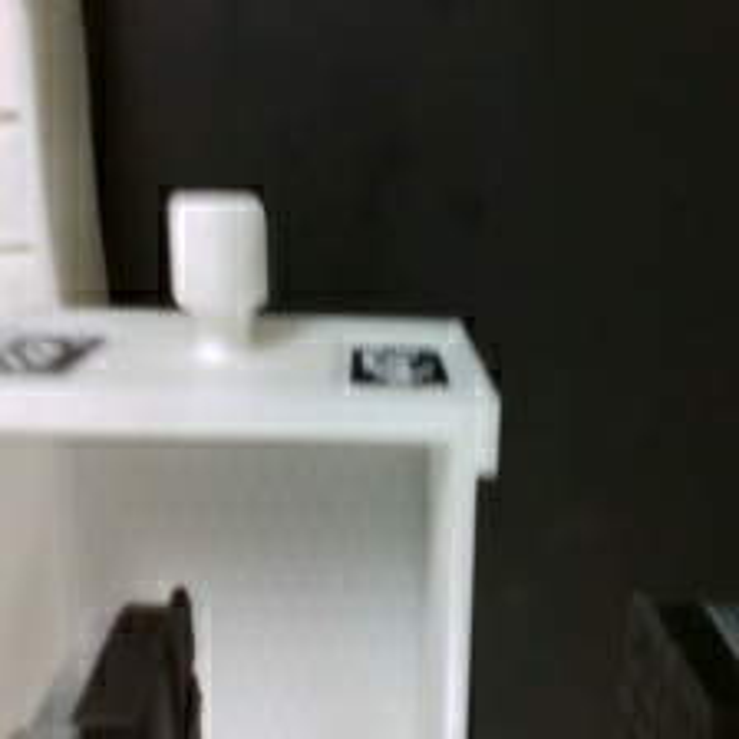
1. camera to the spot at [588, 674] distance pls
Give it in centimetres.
Approximately 20.4 cm.
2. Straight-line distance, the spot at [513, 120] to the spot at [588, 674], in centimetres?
Approximately 12.4 cm.
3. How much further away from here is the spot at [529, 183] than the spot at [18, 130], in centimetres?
Approximately 3.4 cm.
